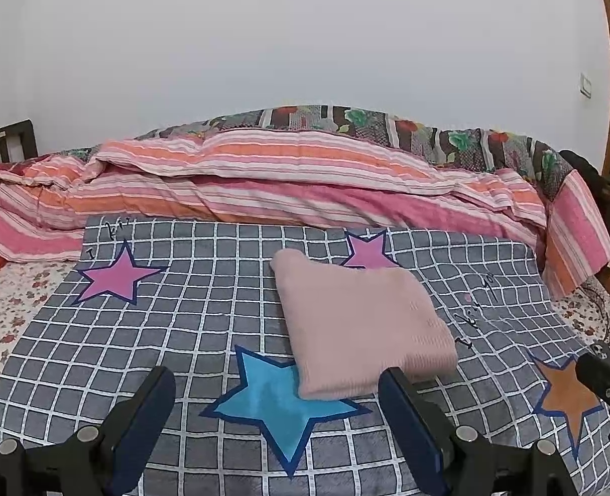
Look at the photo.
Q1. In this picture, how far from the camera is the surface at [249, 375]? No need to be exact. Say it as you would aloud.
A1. thirty-two centimetres

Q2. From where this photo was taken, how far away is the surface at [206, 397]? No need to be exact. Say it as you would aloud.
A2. twenty-nine centimetres

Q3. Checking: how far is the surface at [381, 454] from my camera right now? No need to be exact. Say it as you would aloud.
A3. twenty-five centimetres

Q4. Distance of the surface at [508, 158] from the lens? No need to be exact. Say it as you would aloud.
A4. sixty-five centimetres

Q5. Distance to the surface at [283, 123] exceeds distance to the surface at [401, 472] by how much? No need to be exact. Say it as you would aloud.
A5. forty-four centimetres

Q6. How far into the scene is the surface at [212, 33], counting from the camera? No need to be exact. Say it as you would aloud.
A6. sixty-nine centimetres

